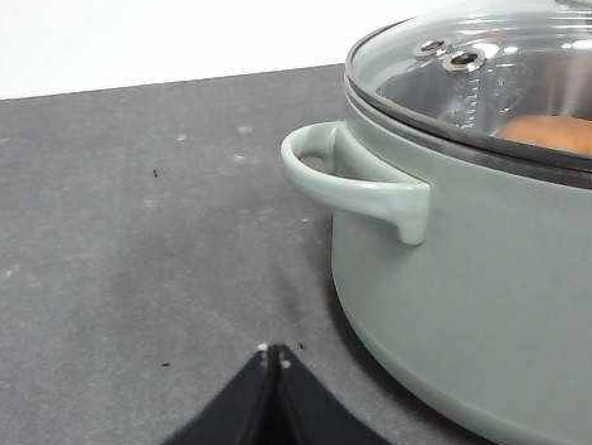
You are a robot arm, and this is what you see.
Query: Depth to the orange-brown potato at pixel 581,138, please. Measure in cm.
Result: 27.7 centimetres
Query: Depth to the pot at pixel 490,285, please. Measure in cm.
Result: 19.4 centimetres
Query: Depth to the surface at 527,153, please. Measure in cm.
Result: 17.6 centimetres
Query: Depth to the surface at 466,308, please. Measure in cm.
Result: 20.4 centimetres
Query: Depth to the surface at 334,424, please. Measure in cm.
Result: 9.1 centimetres
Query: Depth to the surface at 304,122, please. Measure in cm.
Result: 60.1 centimetres
